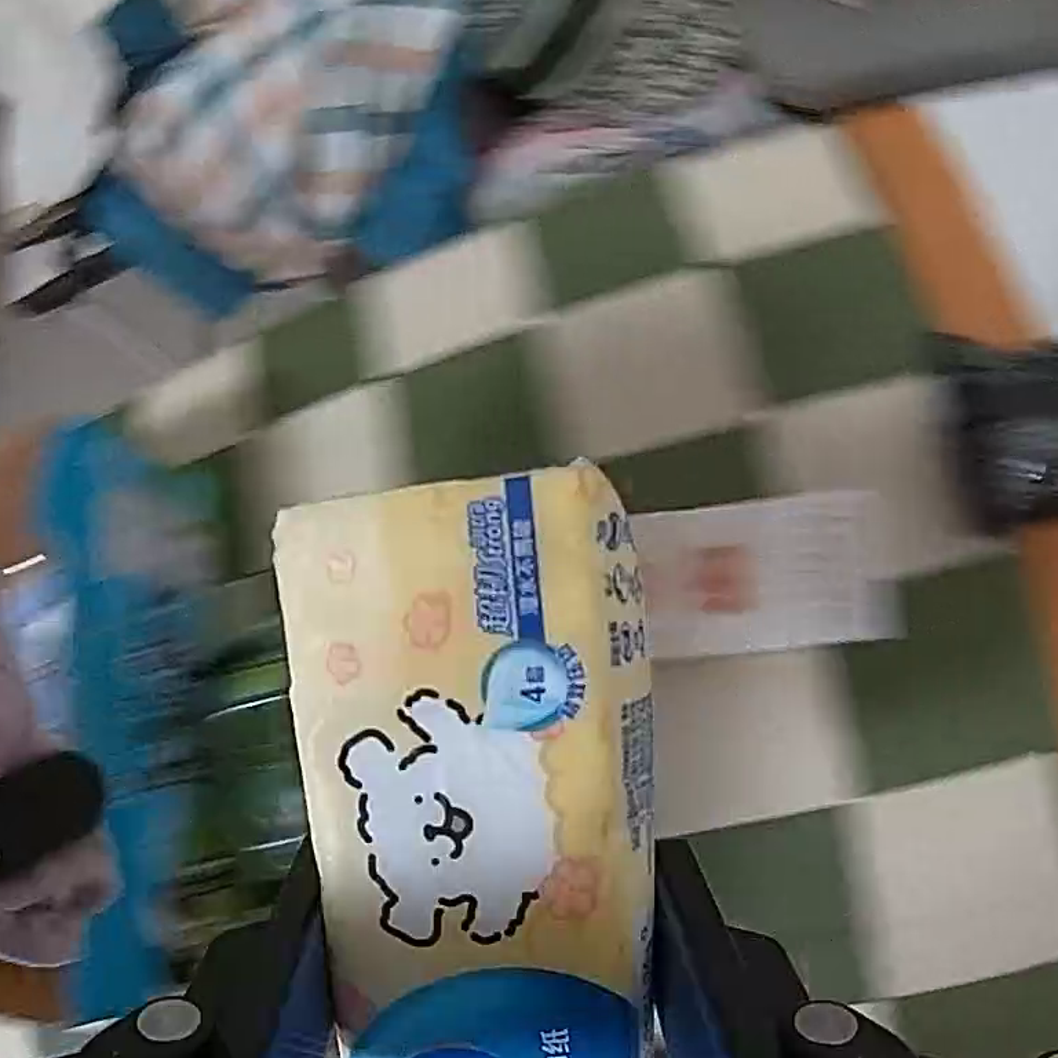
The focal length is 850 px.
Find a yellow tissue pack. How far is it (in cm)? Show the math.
Pixel: (466, 630)
Endpoints: (315, 856), (652, 817)
Size in the image = √((652 − 315)² + (856 − 817)²) = 339 px
Real size ≈ 4.0 cm
Distance from the camera = focal length × real size ÷ size in the image = 850 × 4.0 ÷ 339 = 10.0 cm
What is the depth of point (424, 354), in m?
0.37
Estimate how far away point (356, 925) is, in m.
0.10
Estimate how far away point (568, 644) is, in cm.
9.4
